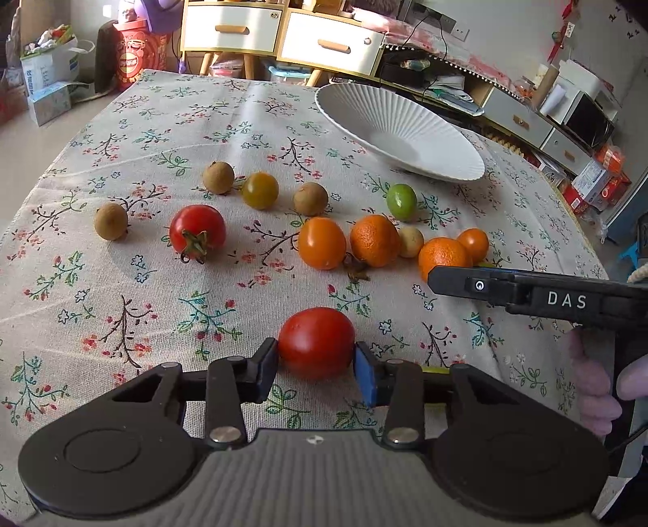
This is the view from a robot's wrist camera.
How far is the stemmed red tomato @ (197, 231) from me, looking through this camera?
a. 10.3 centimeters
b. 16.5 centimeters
b

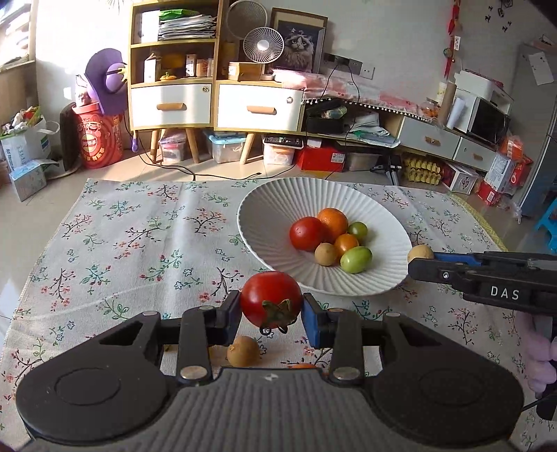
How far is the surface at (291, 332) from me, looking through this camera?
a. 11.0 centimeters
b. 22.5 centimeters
b

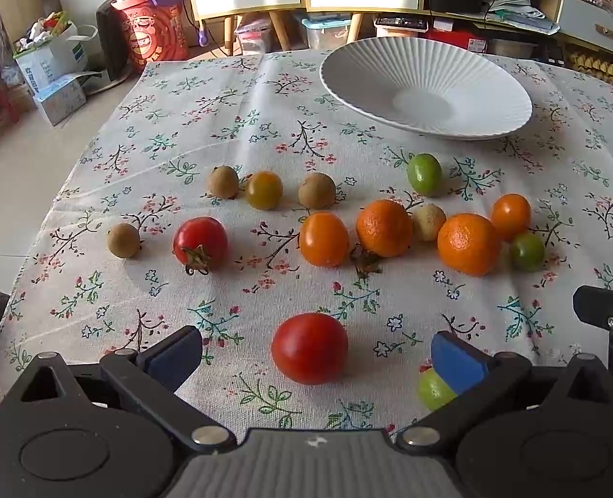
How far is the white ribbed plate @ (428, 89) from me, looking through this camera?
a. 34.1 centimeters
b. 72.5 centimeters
a

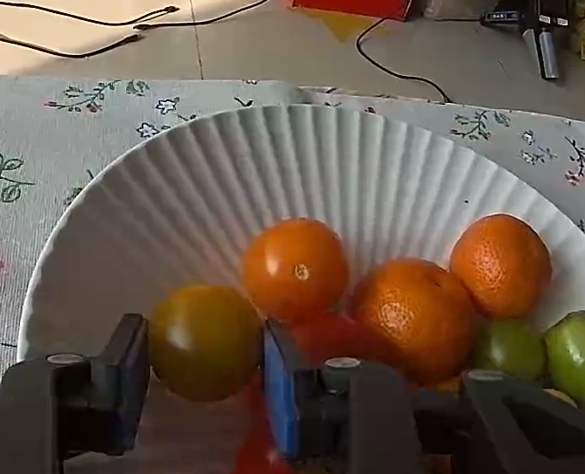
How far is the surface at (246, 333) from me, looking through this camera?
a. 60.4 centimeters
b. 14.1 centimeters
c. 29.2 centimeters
b

